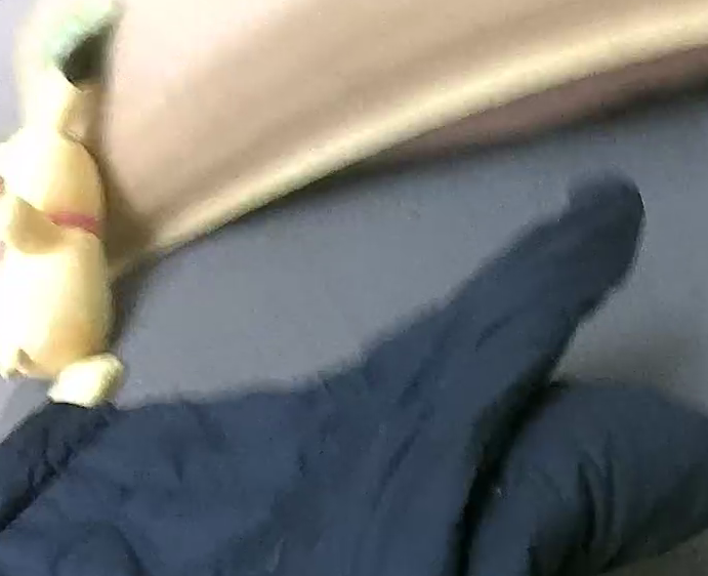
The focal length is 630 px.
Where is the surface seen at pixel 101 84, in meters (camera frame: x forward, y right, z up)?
(0.695, -0.300, 0.259)

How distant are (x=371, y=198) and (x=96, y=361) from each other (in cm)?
33.3

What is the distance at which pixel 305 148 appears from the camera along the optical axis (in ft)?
2.102

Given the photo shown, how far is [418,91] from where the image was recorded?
0.561m

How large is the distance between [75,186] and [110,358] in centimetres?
19.9

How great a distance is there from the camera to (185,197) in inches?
28.54

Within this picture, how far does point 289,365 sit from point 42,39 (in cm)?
63.7

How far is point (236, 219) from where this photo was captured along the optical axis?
2.452 feet

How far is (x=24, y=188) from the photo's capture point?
0.609m

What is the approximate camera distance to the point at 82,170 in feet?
2.202

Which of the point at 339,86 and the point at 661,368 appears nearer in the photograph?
the point at 661,368

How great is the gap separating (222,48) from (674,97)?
0.446 m

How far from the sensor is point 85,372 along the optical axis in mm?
621

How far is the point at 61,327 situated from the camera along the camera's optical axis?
61.3 cm

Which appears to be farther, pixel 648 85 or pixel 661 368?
pixel 648 85

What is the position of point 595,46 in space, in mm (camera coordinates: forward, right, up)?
(475, 194, 212)

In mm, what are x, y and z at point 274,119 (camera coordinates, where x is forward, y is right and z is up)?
(628, -81, 175)

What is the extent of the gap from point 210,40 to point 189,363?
0.333 meters

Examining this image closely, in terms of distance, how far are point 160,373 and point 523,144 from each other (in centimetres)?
41.5

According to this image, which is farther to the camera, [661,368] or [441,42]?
[441,42]

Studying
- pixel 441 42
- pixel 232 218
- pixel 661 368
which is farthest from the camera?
pixel 232 218

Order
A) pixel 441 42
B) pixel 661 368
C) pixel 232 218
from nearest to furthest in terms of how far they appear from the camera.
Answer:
pixel 661 368 < pixel 441 42 < pixel 232 218

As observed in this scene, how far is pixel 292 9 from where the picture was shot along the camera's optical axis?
1.833 ft
